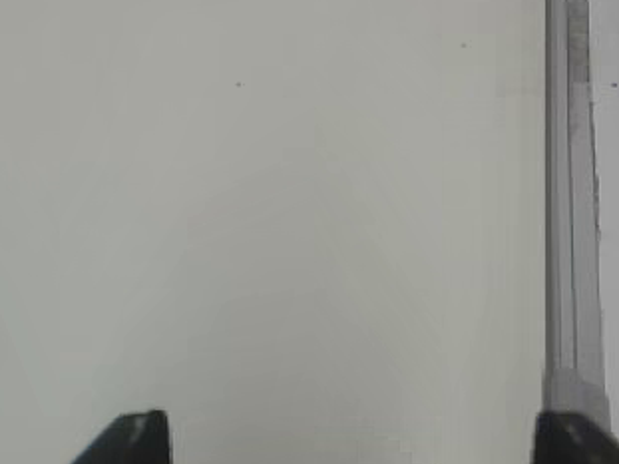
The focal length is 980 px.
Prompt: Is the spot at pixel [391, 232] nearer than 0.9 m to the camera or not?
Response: Yes.

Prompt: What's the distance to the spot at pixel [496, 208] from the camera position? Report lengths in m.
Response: 0.439 m.

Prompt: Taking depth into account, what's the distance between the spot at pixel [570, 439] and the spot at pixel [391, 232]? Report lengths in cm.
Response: 32.4 cm.

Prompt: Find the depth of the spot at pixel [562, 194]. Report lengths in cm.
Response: 43.4 cm.

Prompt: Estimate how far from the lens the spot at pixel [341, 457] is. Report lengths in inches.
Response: 14.5 in.

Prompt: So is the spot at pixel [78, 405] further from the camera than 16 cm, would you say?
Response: Yes.

